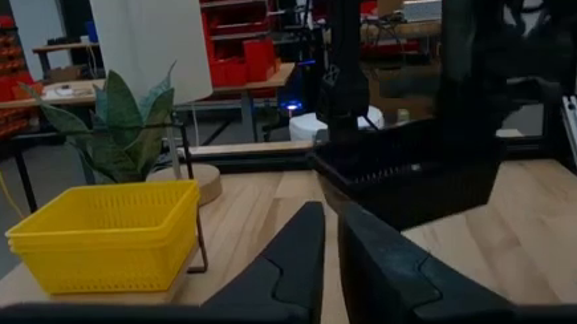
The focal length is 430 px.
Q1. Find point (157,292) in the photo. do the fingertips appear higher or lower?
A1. Higher.

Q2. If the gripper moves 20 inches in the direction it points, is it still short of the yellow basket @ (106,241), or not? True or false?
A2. False.

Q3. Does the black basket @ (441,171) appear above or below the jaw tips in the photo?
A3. Above.

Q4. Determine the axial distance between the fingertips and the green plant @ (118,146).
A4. About 36.8 centimeters.

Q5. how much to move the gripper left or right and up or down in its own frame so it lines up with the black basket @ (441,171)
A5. Right: 11.8 centimeters, then down: 9.5 centimeters.

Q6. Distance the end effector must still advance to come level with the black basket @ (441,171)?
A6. About 26.1 centimeters.

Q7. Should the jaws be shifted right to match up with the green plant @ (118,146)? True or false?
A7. False.

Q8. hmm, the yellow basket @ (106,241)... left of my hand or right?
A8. Left.

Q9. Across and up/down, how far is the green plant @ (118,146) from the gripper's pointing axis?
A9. Left: 21.8 centimeters, then down: 11.0 centimeters.

